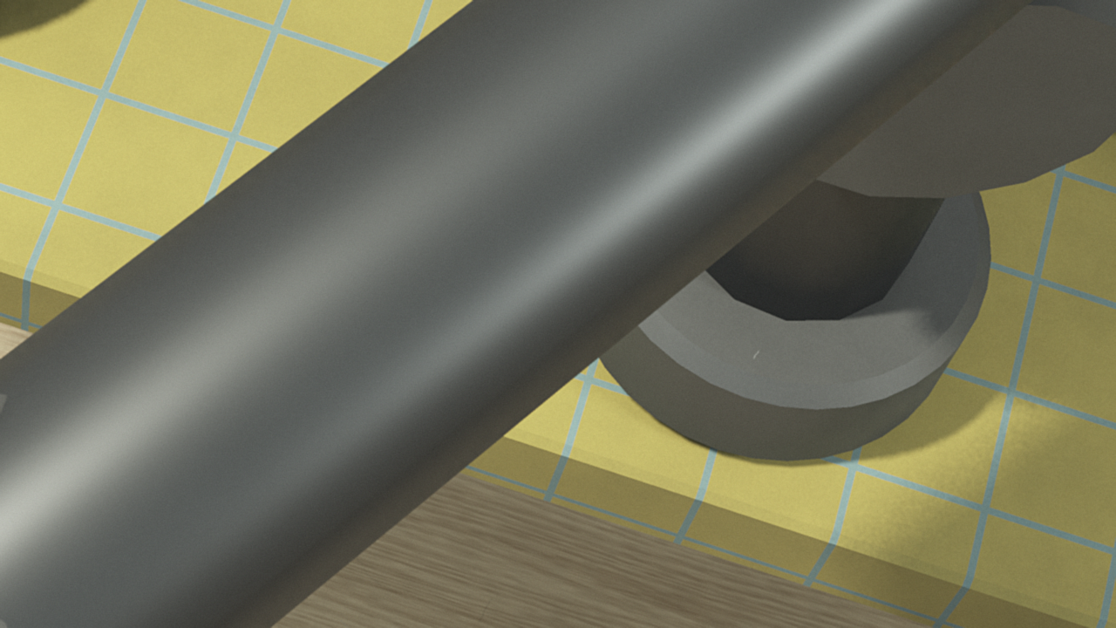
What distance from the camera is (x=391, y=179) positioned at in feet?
1.418

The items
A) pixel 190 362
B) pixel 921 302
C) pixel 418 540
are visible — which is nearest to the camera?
pixel 190 362

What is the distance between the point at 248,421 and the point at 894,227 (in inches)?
10.11

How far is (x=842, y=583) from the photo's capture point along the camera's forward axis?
28.07 inches

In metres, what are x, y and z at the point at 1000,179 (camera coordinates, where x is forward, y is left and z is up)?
(0.606, -0.087, 0.026)

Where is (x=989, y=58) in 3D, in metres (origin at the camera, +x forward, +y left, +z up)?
(0.565, -0.079, 0.047)

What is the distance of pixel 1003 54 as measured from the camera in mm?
564

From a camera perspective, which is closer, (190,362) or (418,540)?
(190,362)

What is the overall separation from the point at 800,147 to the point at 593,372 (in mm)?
252

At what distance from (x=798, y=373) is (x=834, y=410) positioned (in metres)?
0.012

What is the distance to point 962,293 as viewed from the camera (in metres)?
0.690

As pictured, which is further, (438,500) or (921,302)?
(438,500)

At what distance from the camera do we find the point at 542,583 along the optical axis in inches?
53.43

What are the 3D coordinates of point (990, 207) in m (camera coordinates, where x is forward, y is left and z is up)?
(0.745, -0.104, 0.026)

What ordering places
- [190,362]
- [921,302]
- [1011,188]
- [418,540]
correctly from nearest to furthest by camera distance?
1. [190,362]
2. [921,302]
3. [1011,188]
4. [418,540]

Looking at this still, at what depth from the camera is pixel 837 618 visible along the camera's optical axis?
137.4 centimetres

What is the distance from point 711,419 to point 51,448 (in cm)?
29.2

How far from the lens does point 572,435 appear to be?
27.42 inches

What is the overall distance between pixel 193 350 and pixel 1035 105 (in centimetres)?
21.8

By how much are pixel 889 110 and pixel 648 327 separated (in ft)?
0.688

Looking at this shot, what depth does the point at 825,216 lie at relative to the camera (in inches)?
25.20

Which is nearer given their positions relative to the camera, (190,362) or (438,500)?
(190,362)

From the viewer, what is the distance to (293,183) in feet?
1.429
